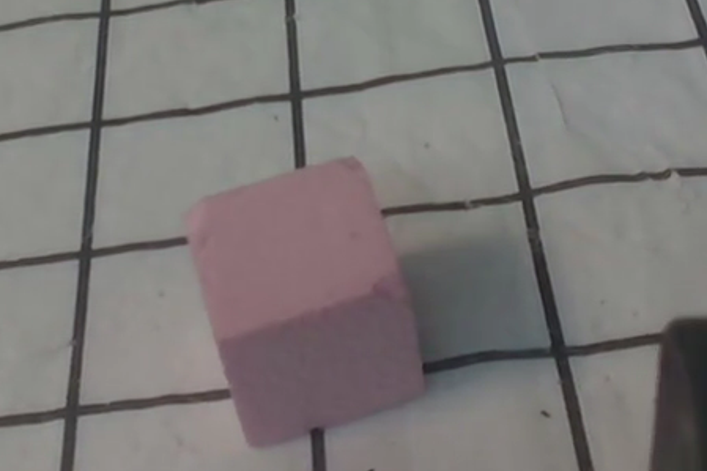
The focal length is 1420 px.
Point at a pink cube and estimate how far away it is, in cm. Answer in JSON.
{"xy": [288, 240], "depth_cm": 25.8}
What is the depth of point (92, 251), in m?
0.311
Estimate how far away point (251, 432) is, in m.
0.266
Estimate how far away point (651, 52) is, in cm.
32.9
